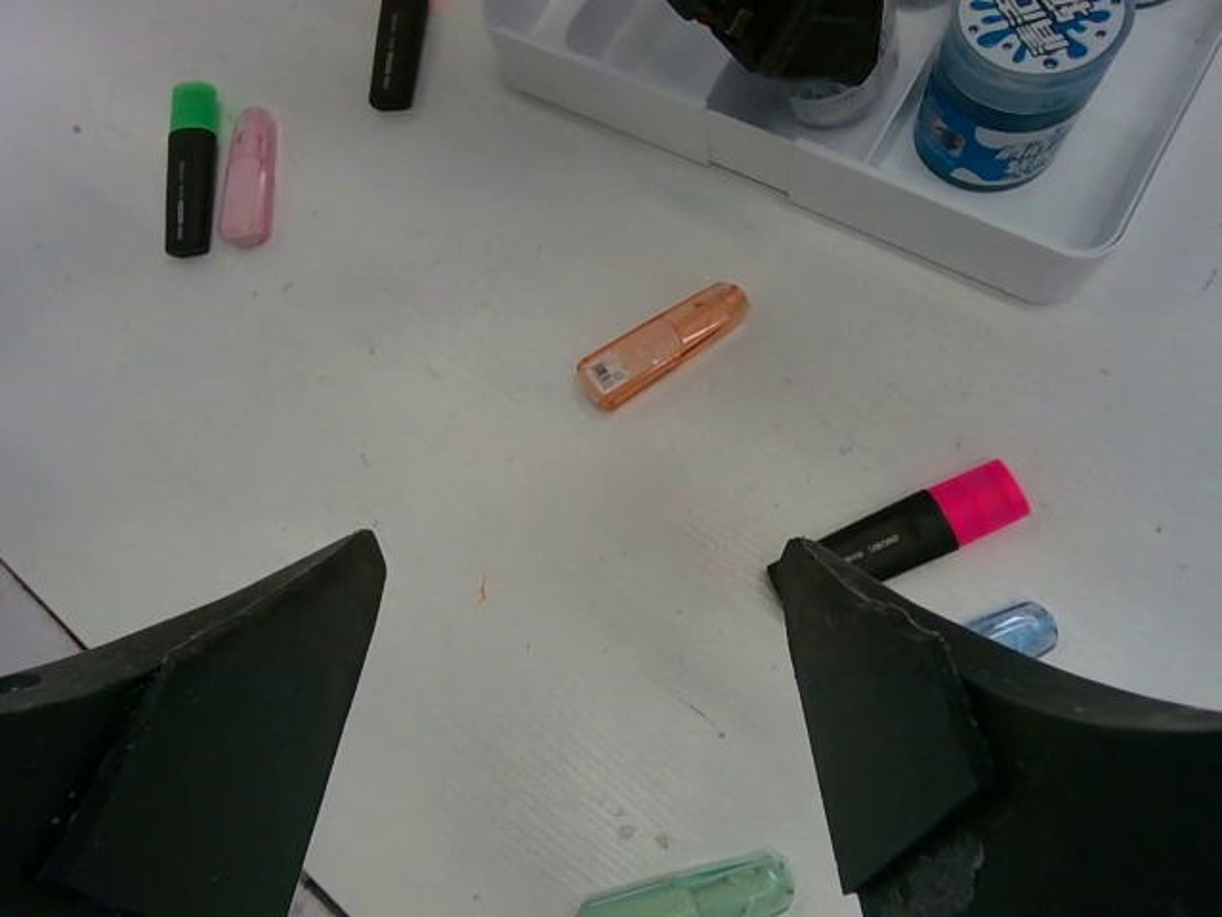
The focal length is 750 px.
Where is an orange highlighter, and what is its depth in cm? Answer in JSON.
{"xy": [659, 346], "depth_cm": 34.0}
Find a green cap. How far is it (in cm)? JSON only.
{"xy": [195, 107], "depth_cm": 42.2}
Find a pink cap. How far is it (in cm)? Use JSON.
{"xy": [982, 501], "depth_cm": 29.6}
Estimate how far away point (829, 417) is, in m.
0.331
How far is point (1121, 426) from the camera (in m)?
0.309
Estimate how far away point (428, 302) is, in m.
0.381
